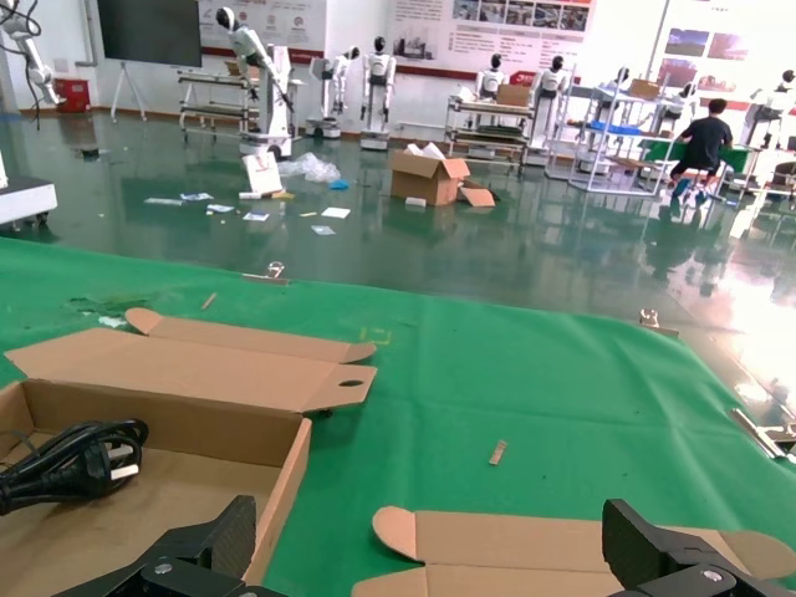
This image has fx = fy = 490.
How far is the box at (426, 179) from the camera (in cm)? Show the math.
Physical size ≈ 55.6 cm
Edges: (392, 175), (457, 183)
Size in the image = √((457 - 392)² + (183 - 175)²) = 65 px
Distance from the camera = focal length × physical size / size in the image = 490 × 55.6 / 65 = 419.1 cm
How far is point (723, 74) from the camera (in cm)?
486.4
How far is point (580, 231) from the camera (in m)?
3.993
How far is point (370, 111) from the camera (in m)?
5.782
